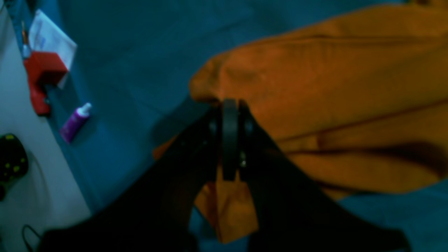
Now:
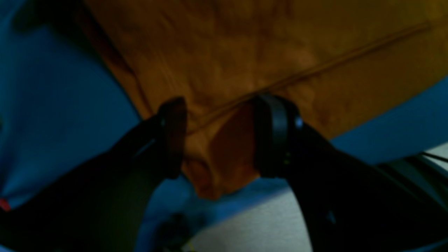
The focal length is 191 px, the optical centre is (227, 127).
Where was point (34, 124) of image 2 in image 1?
out of view
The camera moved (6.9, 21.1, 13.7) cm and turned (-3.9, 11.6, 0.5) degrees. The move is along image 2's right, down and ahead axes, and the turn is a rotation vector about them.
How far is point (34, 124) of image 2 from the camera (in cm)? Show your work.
Match in image 1: out of view, so can't triangulate
Estimated depth ≈ 13.1 cm
